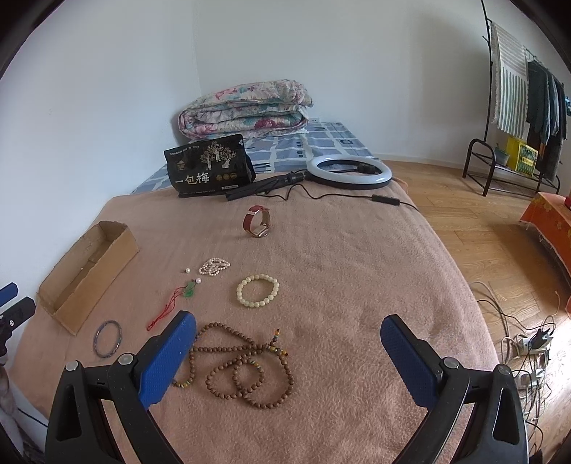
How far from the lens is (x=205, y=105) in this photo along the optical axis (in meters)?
1.008

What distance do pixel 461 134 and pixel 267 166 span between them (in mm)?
1858

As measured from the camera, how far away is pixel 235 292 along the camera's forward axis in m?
0.312

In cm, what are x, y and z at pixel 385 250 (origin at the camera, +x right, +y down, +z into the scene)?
(17.0, 3.0, 35.4)

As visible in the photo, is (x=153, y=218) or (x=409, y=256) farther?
(x=153, y=218)

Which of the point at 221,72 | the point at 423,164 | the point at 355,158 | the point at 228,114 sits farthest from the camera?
the point at 423,164

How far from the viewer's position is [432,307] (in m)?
0.256

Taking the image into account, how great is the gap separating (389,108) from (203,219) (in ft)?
5.353

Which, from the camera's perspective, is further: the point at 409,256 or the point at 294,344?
the point at 409,256

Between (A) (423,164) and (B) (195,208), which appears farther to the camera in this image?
(A) (423,164)

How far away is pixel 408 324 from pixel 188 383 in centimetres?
28.6

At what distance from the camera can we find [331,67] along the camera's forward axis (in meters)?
1.257

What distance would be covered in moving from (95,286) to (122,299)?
6.8 centimetres

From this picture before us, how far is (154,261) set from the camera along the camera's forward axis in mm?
385

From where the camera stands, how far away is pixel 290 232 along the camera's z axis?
1.379 feet

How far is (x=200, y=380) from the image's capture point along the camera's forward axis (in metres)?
0.205

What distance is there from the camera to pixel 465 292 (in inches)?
10.52

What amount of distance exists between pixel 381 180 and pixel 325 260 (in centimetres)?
32.1

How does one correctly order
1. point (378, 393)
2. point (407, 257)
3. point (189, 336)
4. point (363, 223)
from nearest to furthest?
1. point (189, 336)
2. point (378, 393)
3. point (407, 257)
4. point (363, 223)

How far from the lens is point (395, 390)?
0.579 feet

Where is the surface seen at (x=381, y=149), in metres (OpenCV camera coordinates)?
(0.767, -0.677, 1.605)

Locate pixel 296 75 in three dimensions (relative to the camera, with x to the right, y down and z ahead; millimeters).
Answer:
(79, -1123, 1307)

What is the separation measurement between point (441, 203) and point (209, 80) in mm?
1781
